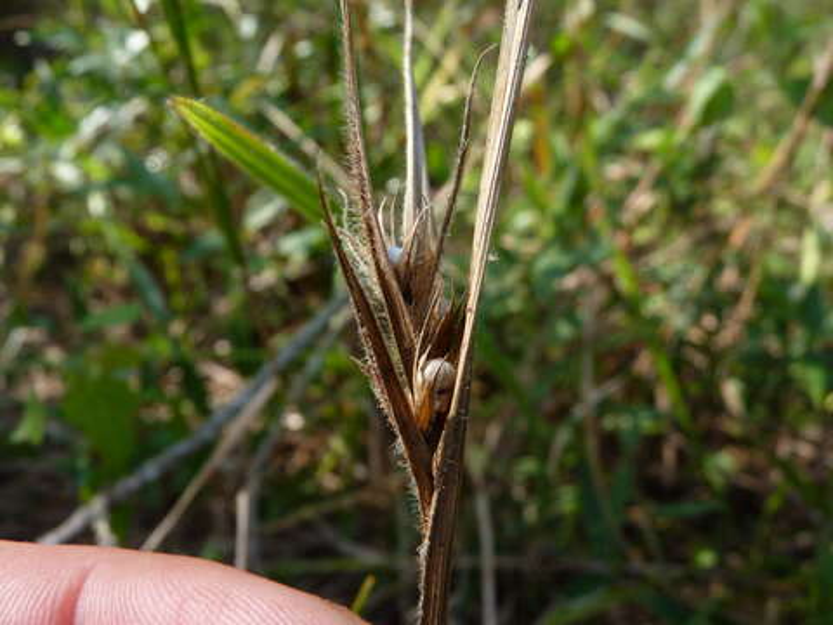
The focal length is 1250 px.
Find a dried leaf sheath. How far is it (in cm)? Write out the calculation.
Position in the image: (384, 370)
Edges: (321, 190), (429, 499)
Apparent size = √((429 - 321)² + (499 - 190)²) = 327 px
Real size ≈ 2.4 cm
Depth = focal length × real size / apparent size = 1250 × 2.4 / 327 = 9.2 cm
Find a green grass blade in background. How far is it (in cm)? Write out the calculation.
Position in the image: (252, 155)
Edges: (174, 98), (320, 212)
Apparent size = √((320 - 174)² + (212 - 98)²) = 185 px
Real size ≈ 1.7 cm
Depth = focal length × real size / apparent size = 1250 × 1.7 / 185 = 11.5 cm
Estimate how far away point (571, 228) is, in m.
0.184
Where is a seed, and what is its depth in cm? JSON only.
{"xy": [434, 391], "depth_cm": 9.4}
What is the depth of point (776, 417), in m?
0.195
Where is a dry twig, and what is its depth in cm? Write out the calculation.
Position in the image: (195, 438)
Edges: (42, 542), (344, 302)
Apparent size = √((344 - 42)² + (542 - 302)²) = 386 px
Real size ≈ 4.9 cm
Depth = focal length × real size / apparent size = 1250 × 4.9 / 386 = 15.9 cm
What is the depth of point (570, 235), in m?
0.183
